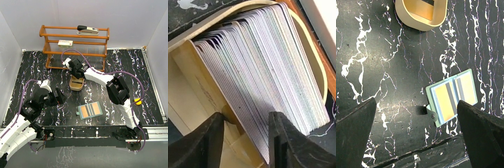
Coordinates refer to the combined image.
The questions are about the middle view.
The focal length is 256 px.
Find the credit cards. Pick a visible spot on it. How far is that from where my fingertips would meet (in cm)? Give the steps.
Where the fingertips would meet: pixel (245, 115), depth ≈ 14.9 cm
Credit cards: pixel (266, 78), depth ≈ 14.5 cm
Ahead = object depth - fingertip depth = 14.5 - 14.9 = -0.4 cm
Right of the fingertips ≈ 1.2 cm
Down from the fingertips ≈ -2.2 cm
Straight-line distance = sqrt(ahead^2 + right^2 + down^2) = sqrt((-0.4)^2 + 1.2^2 + (-2.2)^2) = 2.5 cm
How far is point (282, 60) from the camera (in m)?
0.147
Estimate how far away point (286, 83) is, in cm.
15.1
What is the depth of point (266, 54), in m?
0.143
